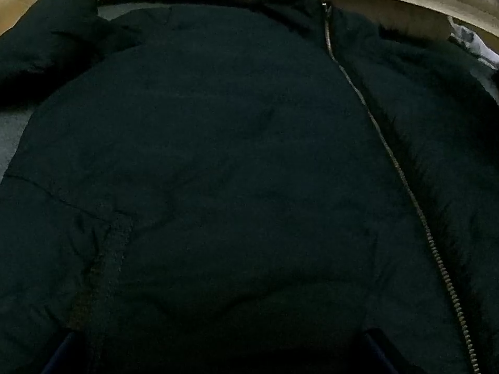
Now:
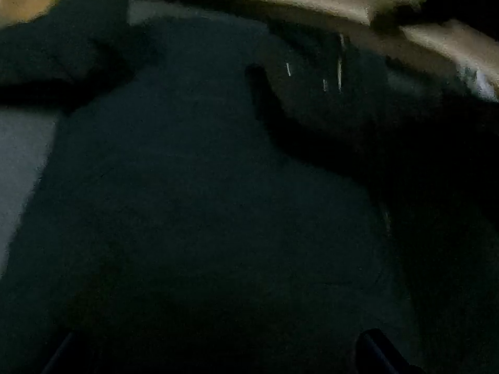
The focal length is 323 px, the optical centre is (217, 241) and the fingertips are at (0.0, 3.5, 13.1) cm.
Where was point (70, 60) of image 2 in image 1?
[35, 52]
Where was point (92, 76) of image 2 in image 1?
[59, 64]
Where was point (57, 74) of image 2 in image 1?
[22, 67]
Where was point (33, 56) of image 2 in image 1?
[1, 56]
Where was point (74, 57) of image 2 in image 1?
[37, 48]
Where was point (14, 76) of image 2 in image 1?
out of view
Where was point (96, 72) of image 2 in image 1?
[63, 60]
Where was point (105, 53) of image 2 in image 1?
[70, 41]
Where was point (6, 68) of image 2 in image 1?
out of view
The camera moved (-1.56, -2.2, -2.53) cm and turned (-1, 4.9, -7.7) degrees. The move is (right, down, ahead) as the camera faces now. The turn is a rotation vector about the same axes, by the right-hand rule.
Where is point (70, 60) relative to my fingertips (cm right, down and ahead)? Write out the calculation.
Match in image 1: (35, 52)
Lens distortion: too large to triangulate
Estimated depth ≈ 21.0 cm
Right of the camera ≈ -11.8 cm
Down from the camera ≈ -14.5 cm
Offset = (right, down, depth) − fingertips = (-11.8, -14.5, 21.0) − (0.0, 3.5, 13.1) = (-11.8, -18.0, 7.9) cm
Would the fingertips close on that exact spot? no
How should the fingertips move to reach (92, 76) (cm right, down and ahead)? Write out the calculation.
Match in image 1: (59, 64)
Lens distortion: too large to triangulate
Estimated depth ≈ 21.7 cm
Right of the camera ≈ -9.9 cm
Down from the camera ≈ -13.0 cm
Offset = (right, down, depth) − fingertips = (-9.9, -13.0, 21.7) − (0.0, 3.5, 13.1) = (-9.9, -16.5, 8.6) cm
Would the fingertips close on that exact spot? no
